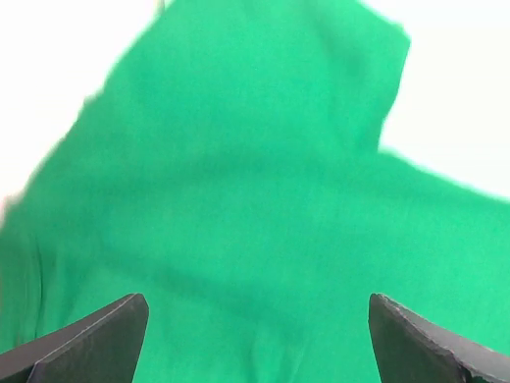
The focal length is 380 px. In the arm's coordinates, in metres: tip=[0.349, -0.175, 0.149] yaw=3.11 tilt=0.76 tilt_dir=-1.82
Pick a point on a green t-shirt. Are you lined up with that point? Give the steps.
Green t-shirt: at (224, 187)
Going straight down, the gripper lands at: (225, 252)
Gap right in the picture: about 0.000 m
Gap up in the picture: about 0.047 m
Picture right, in the arm's axes = (cos(yaw), sin(yaw)) = (cos(3.11), sin(3.11)) = (-1.000, 0.032)
Picture up, in the arm's axes = (-sin(yaw), cos(yaw)) = (-0.032, -1.000)
Move = gap right * picture right + gap up * picture up = 0.000 * (-1.000, 0.032) + 0.047 * (-0.032, -1.000) = (-0.002, -0.047) m
Goal = tip + move = (0.349, -0.175) + (-0.002, -0.047) = (0.347, -0.222) m
Length of the move = sqrt((-0.002)^2 + (-0.047)^2) = 0.047 m
Lined up (within 0.02 m)? 0.047 >= 0.02, so no
